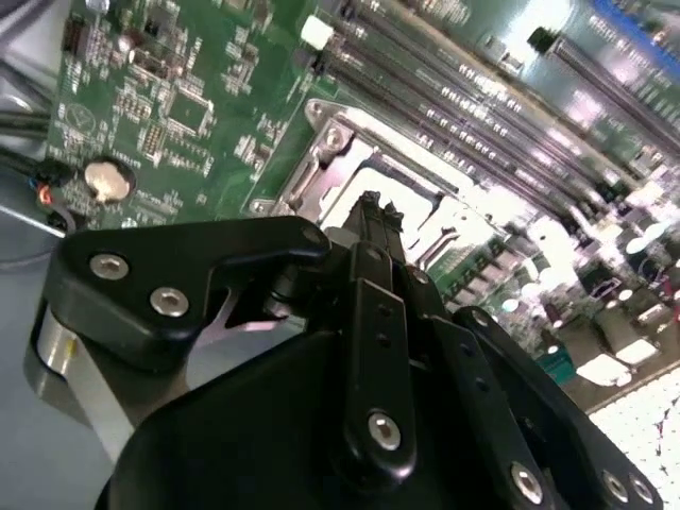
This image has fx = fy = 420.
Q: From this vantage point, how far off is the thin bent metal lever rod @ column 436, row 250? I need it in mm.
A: 208
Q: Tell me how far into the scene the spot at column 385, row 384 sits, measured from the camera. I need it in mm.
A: 71
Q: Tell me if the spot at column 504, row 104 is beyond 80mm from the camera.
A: Yes
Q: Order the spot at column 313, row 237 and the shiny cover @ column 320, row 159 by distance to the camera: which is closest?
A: spot at column 313, row 237
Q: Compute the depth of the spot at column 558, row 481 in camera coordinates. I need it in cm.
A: 8
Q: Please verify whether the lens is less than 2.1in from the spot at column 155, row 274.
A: No
